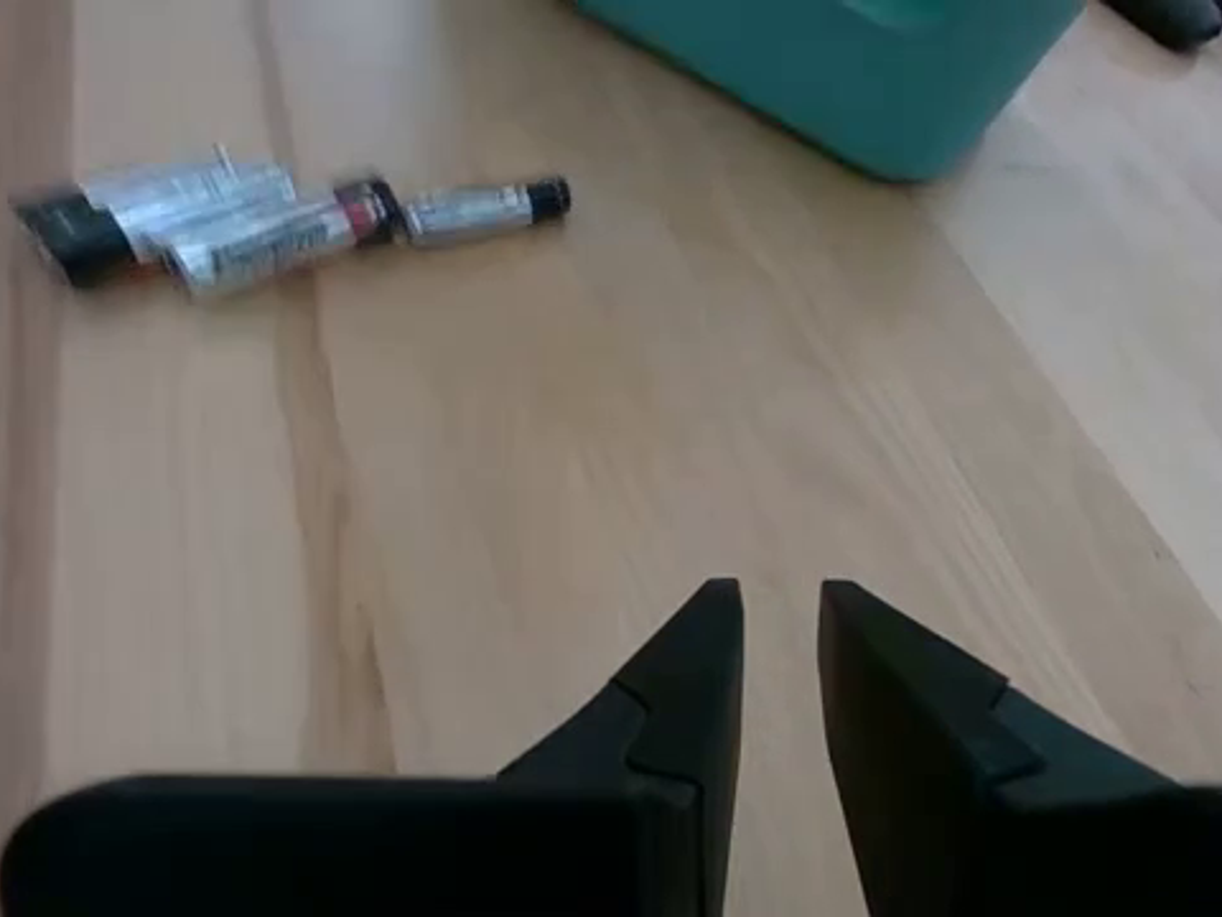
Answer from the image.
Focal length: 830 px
Q1. Which horizontal direction does the teal bin at (x=889, y=77) take toward the battery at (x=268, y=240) in this image, right or left?
A) right B) left
A1. B

Q2. Which direction in the image, down or up, should the teal bin at (x=889, y=77) be moved toward the battery?
A) down B) up
A2. A

Q3. With the gripper fingers opening to 3 cm, is the battery narrow enough to fit between them?
A) Yes B) No
A3. A

